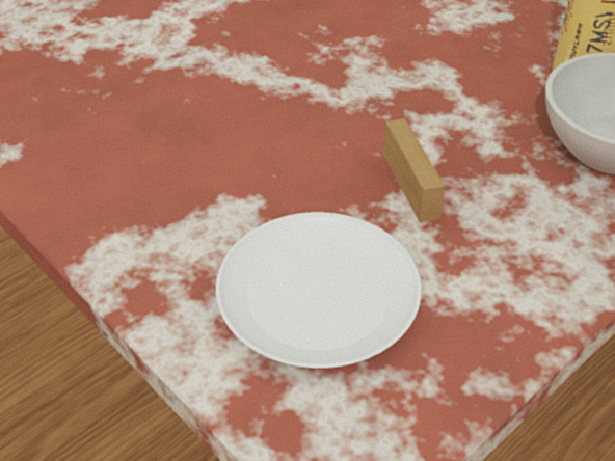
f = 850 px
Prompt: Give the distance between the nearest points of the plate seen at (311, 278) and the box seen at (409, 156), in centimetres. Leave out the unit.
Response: 3.4

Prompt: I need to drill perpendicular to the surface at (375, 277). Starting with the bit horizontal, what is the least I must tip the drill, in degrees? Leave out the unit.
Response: 90

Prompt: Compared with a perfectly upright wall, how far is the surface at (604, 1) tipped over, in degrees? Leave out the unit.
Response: 0

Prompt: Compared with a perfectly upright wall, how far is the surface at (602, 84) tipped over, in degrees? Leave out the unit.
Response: 29

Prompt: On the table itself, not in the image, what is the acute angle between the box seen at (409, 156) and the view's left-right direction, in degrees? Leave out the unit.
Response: 74

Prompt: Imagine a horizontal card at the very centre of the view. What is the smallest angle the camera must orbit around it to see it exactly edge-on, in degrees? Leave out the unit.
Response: 45

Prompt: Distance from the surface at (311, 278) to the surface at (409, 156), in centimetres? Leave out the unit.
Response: 12.5

